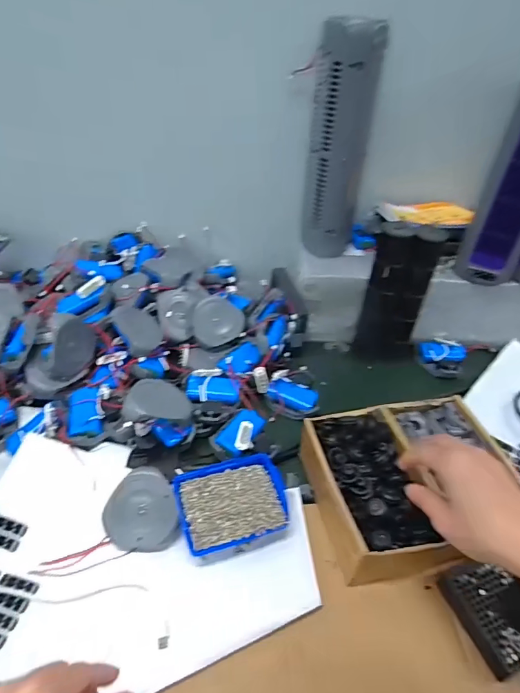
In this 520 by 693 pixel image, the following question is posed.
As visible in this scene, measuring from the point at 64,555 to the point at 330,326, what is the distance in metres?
0.476

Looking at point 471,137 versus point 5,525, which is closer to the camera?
point 5,525

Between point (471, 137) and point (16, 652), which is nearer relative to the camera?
point (16, 652)

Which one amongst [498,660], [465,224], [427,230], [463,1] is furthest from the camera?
[463,1]

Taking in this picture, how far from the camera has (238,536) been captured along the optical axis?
1.404ft

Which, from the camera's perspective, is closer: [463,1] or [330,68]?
[330,68]

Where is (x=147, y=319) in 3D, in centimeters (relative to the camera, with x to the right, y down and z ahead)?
(-16.1, -3.9, 62.3)

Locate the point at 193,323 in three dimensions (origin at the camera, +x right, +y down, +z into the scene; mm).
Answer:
(-98, -34, 636)

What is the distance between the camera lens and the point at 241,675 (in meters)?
0.365

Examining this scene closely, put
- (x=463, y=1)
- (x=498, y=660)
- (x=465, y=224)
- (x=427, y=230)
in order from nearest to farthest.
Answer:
1. (x=498, y=660)
2. (x=427, y=230)
3. (x=465, y=224)
4. (x=463, y=1)

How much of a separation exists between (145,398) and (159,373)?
0.089 meters

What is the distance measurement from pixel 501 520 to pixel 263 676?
24.1 centimetres

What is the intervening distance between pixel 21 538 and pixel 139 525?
11.9 cm

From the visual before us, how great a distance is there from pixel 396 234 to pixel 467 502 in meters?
0.345

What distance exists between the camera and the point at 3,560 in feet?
1.401

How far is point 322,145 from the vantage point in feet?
1.988

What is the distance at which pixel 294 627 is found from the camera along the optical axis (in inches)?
15.59

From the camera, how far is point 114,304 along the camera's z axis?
0.619 metres

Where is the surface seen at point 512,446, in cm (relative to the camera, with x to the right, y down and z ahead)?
(33.5, 13.2, 56.8)

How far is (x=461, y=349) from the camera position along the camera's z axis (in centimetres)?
67.8

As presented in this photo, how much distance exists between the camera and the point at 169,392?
0.530m

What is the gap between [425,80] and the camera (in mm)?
1283

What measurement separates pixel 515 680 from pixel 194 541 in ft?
1.019
